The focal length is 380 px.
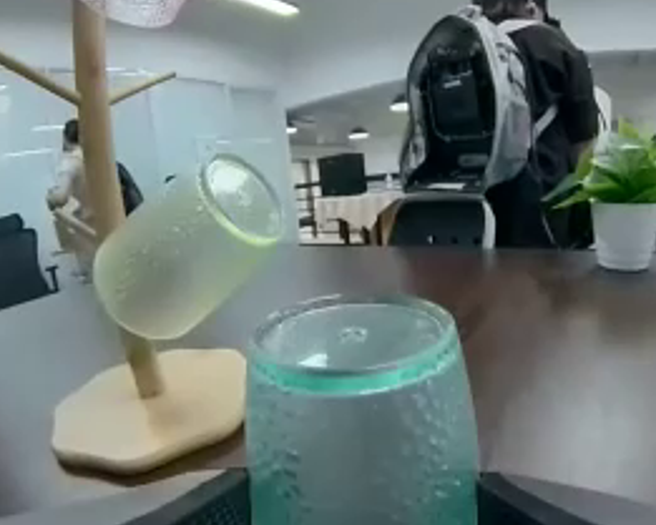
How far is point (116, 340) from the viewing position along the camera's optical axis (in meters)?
0.44

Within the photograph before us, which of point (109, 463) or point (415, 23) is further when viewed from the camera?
point (415, 23)

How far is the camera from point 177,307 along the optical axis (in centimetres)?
20.7

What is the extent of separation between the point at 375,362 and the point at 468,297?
402 mm

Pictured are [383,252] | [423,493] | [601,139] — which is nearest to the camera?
[423,493]

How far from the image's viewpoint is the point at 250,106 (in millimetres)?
4842

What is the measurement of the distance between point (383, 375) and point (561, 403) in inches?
8.40

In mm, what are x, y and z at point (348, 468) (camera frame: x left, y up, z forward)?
(-3, -41, 70)

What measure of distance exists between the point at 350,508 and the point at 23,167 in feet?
13.67

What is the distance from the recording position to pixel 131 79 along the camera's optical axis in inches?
144.63

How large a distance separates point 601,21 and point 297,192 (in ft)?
14.74

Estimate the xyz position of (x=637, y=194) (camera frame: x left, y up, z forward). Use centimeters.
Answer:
(-41.4, 9.9, 41.7)

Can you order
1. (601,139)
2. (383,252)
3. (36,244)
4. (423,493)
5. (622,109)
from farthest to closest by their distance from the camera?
1. (622,109)
2. (36,244)
3. (383,252)
4. (601,139)
5. (423,493)

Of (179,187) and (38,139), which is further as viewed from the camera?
(38,139)

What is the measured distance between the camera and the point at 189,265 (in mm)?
194

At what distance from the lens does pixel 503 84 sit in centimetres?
73.3

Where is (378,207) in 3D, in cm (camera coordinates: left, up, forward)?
(-52.9, 59.4, 401.7)

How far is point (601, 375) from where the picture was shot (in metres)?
0.23

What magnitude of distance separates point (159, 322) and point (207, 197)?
0.08 m

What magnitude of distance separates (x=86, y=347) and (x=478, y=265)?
56.9 centimetres

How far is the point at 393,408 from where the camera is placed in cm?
7.2

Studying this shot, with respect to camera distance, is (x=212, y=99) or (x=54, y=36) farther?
(x=212, y=99)

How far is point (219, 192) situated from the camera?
0.19 metres
